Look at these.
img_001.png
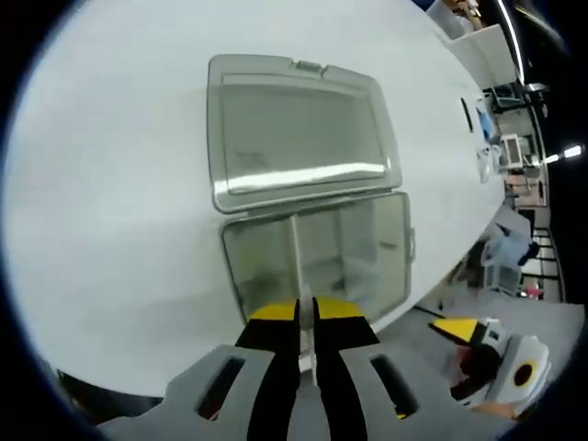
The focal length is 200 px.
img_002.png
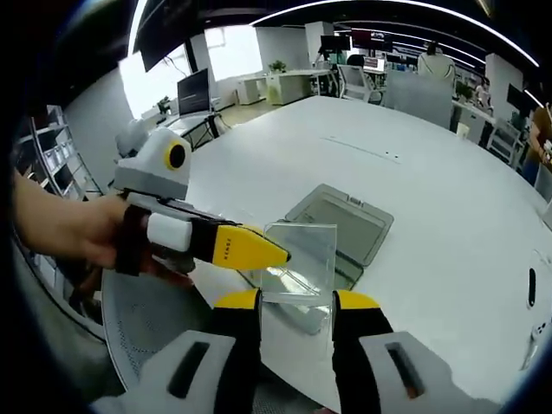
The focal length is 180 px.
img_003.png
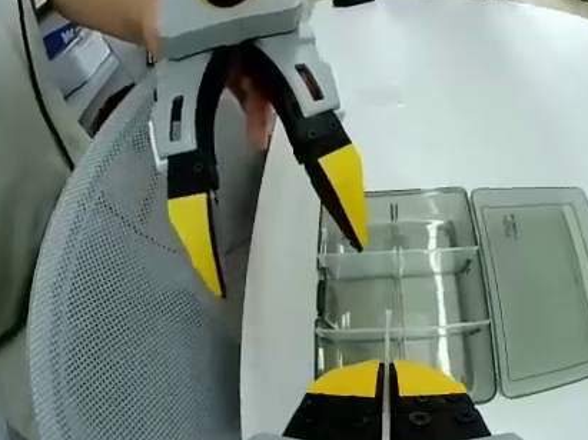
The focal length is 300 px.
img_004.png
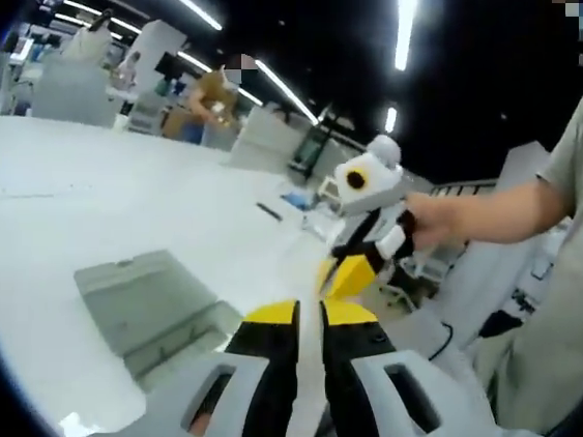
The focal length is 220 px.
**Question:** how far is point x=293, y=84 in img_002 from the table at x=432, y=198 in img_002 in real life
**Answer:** It's about 4155 millimeters.

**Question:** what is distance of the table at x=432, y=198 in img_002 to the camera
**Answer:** About 324 millimeters.

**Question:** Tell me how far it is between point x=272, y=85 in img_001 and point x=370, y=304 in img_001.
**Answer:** Somewhere around 256 millimeters.

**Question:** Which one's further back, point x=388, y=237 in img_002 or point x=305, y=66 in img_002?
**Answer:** Point x=305, y=66 in img_002 is further away.

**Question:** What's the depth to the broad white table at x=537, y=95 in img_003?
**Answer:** 290 millimeters from the camera.

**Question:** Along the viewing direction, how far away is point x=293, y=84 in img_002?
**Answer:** I'd estimate 3440 millimeters.

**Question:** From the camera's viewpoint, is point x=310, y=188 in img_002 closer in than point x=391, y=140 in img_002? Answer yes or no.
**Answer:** Yes

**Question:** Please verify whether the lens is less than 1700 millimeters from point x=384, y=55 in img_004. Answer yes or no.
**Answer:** No

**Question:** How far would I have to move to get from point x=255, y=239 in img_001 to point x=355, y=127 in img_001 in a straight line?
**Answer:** Around 145 millimeters.

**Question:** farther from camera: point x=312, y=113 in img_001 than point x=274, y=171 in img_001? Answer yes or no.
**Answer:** Yes

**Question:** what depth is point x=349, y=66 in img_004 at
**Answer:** Roughly 3154 millimeters.

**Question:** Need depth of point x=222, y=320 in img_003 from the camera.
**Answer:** It's 277 millimeters away.

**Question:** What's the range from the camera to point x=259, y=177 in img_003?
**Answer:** Point x=259, y=177 in img_003 sits about 354 millimeters away.

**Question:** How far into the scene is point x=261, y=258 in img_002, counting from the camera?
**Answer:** It's roughly 112 millimeters from the lens.

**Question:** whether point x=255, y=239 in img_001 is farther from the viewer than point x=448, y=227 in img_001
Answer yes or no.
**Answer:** No

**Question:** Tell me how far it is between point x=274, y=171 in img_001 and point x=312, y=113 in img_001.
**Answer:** Best guess: 76 millimeters.

